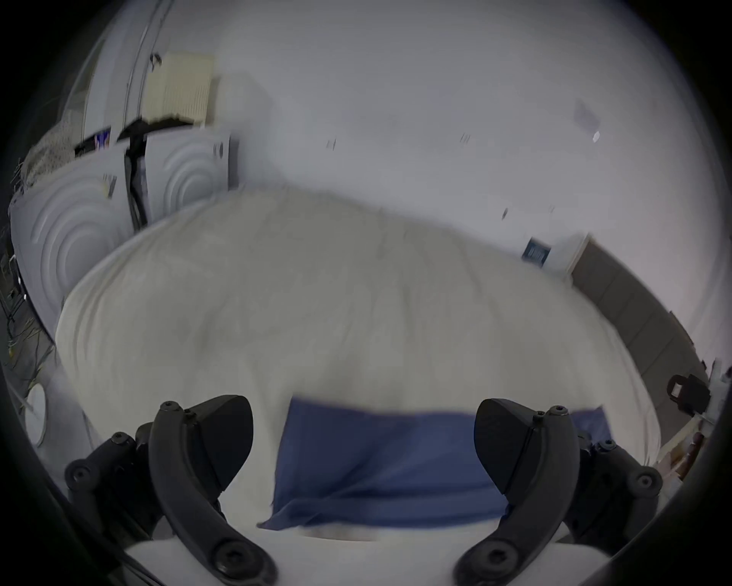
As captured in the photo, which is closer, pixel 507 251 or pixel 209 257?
pixel 209 257

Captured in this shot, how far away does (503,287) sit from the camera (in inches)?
25.45

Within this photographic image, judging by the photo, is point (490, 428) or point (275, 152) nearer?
point (490, 428)

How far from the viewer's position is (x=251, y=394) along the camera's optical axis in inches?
9.49

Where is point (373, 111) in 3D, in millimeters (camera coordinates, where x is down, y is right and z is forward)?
(-898, 32, 822)

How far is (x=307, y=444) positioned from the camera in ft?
0.69

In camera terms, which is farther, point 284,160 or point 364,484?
point 284,160

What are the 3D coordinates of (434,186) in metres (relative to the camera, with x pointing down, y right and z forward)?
(-0.550, 0.346, 0.986)

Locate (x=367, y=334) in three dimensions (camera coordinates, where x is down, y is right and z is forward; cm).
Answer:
(6.9, 0.1, 37.1)

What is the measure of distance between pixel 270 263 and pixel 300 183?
2.824 ft

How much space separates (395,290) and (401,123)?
899 mm

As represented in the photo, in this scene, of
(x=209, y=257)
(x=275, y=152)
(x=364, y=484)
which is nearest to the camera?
(x=364, y=484)

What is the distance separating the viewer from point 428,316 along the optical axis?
1.442 feet

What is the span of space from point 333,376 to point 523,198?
1.25m

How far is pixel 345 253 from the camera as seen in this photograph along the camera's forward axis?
0.57m

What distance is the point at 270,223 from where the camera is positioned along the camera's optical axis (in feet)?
2.07

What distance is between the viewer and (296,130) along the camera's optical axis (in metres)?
0.93

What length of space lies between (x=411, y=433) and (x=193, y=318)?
0.39m

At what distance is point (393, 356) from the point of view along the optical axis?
0.34 m

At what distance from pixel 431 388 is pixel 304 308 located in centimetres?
25.6

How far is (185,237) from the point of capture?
0.47 metres

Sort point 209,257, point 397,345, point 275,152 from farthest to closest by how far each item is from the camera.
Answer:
point 275,152, point 209,257, point 397,345

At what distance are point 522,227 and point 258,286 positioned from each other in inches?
50.70
